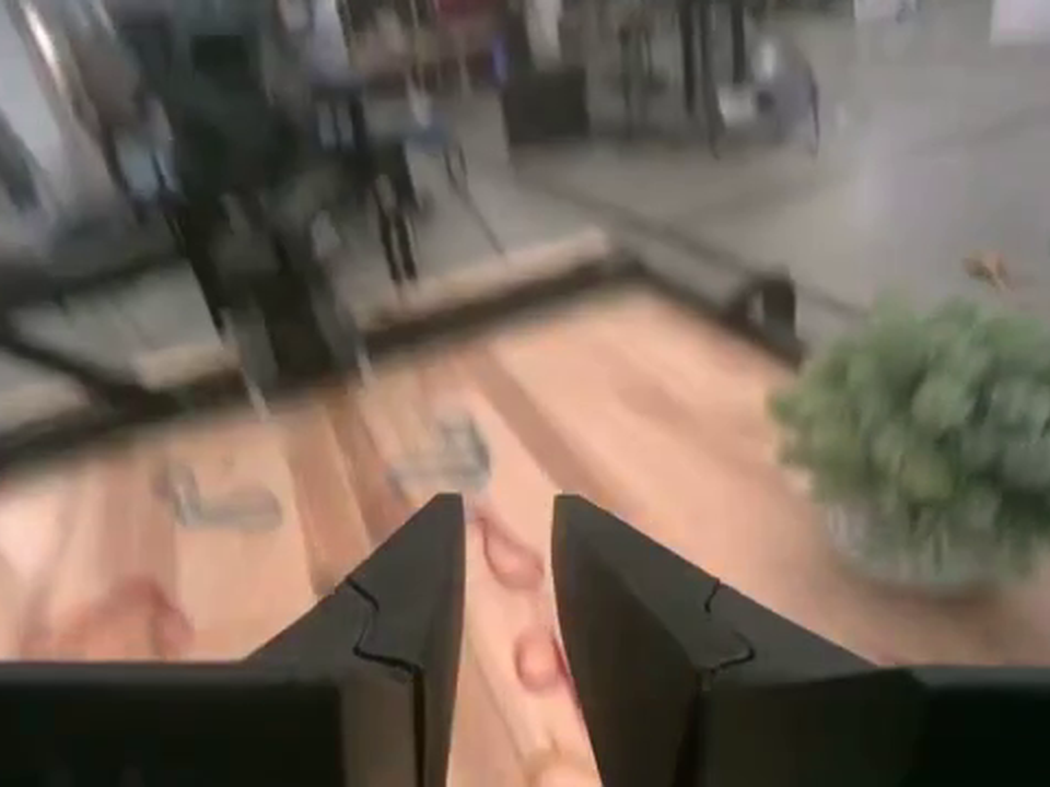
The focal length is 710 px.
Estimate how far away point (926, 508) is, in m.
0.310
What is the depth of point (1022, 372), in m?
0.292
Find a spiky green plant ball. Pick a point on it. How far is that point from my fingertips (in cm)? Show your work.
Where the fingertips would meet: at (511, 519), depth ≈ 10.9 cm
Spiky green plant ball: at (961, 436), depth ≈ 29.6 cm
Ahead = object depth − fingertip depth = 29.6 − 10.9 = 18.7 cm
Right of the fingertips ≈ 20.8 cm
Down from the fingertips ≈ -0.3 cm
Straight-line distance = √(ahead² + right² + down²) = √(18.7² + 20.8² + (-0.3)²) = 28.0 cm
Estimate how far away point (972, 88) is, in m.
3.872
